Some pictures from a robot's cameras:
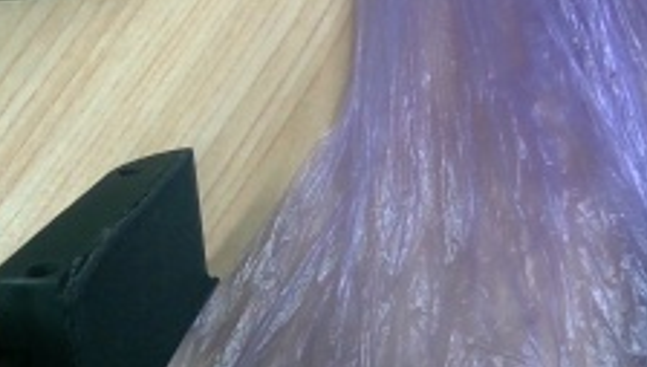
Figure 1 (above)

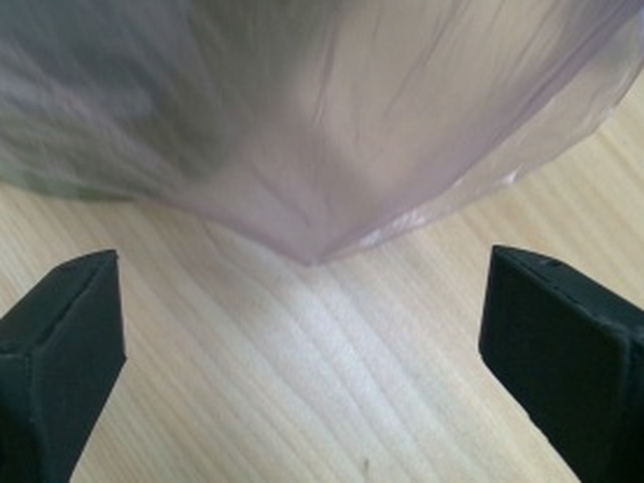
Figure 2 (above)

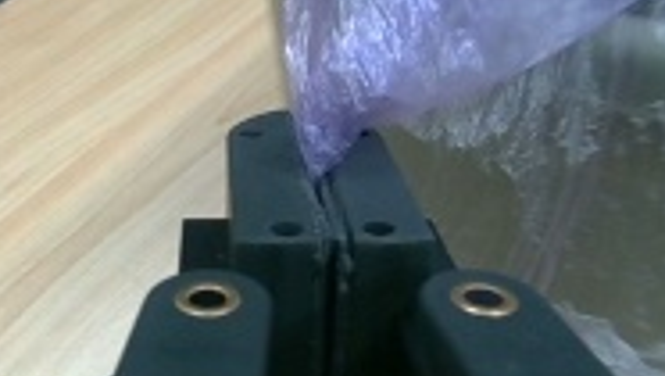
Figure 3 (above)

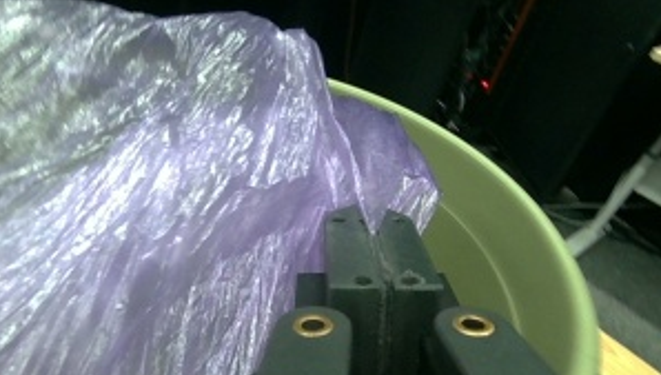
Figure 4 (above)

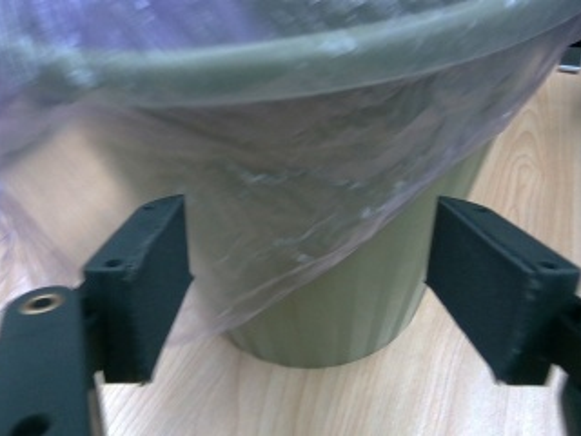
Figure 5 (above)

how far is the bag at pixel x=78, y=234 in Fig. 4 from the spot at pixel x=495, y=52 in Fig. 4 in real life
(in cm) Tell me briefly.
Just about 210.6 centimetres.
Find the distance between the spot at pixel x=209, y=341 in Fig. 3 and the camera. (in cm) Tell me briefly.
Somewhere near 6.7 centimetres.
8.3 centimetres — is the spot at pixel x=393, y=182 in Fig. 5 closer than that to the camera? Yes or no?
no
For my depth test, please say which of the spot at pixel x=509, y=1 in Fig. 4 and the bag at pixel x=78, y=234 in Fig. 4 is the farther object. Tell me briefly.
That would be the spot at pixel x=509, y=1 in Fig. 4.
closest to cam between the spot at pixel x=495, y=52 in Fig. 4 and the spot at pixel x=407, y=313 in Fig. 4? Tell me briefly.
The spot at pixel x=407, y=313 in Fig. 4 is closer.
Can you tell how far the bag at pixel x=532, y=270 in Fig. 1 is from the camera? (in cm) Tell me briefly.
Roughly 10.1 centimetres from the viewpoint.
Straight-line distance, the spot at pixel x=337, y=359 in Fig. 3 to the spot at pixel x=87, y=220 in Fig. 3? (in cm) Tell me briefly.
Roughly 27.2 centimetres.
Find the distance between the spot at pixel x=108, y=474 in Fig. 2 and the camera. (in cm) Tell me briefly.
Approximately 15.3 centimetres.
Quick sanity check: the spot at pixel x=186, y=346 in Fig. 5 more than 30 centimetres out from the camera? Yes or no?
no
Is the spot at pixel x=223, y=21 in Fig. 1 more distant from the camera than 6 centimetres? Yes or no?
yes
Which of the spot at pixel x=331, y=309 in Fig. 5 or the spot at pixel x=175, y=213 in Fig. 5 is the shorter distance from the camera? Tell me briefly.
The spot at pixel x=175, y=213 in Fig. 5, by the look of it.
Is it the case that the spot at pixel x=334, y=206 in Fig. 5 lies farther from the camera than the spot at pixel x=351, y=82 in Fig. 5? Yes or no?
yes
